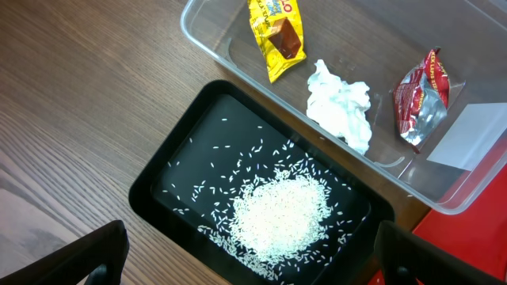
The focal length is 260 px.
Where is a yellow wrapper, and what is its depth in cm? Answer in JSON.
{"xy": [273, 13], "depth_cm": 27.1}
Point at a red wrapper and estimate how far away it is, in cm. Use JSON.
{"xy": [421, 91], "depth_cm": 27.7}
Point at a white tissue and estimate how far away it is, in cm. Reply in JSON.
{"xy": [338, 100], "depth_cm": 29.5}
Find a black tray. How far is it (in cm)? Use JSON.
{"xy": [224, 119], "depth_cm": 33.0}
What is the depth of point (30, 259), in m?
0.34
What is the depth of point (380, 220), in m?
0.32
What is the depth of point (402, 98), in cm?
29.9
